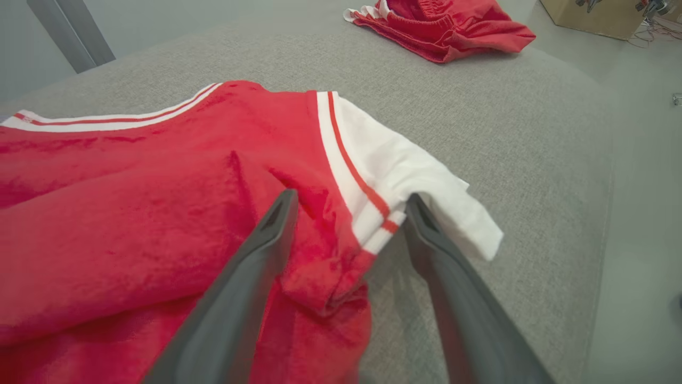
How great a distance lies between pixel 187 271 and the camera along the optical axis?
99 mm

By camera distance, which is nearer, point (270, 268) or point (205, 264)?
point (270, 268)

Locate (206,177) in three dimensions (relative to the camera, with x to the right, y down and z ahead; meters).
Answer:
(-0.056, -0.003, 0.109)

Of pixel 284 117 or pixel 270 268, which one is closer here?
pixel 270 268

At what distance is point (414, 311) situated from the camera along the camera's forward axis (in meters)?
0.12

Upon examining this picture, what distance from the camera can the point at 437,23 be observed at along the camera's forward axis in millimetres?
265

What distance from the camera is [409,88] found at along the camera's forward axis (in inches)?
9.26

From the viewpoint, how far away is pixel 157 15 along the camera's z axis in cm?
51.2

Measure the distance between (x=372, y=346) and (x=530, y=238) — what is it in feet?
0.40

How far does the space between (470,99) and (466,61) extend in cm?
7.5

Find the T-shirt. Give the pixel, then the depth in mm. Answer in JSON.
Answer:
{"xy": [160, 186], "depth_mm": 104}

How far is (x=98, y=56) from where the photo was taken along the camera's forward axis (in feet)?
1.54

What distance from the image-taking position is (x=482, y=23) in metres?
0.28

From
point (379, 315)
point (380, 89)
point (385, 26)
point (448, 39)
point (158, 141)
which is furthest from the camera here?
point (385, 26)

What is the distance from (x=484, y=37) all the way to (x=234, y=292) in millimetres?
341

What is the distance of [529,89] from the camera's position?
0.27 metres

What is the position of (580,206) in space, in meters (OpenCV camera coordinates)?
(0.179, 0.017, 0.187)

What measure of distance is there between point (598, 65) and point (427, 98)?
1.46 meters
